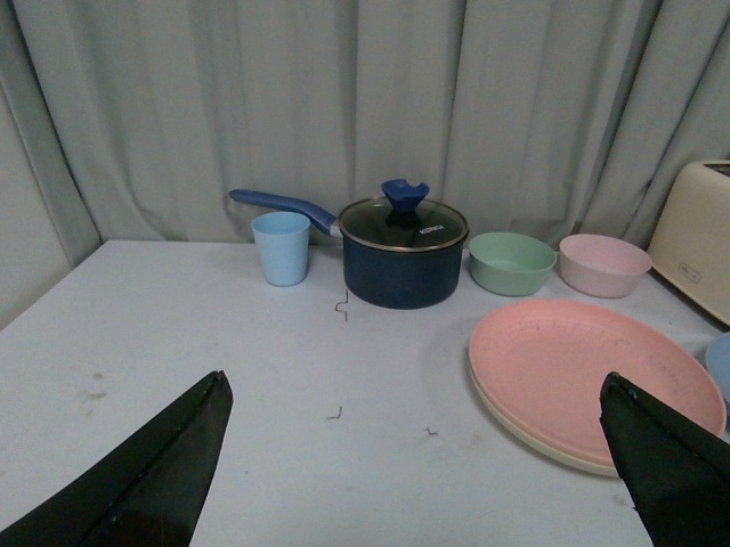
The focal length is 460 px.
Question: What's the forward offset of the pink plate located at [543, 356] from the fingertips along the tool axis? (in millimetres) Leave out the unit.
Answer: 309

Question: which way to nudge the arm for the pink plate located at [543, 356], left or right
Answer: right

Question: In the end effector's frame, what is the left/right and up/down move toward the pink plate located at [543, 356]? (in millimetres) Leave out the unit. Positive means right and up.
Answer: 186, -249

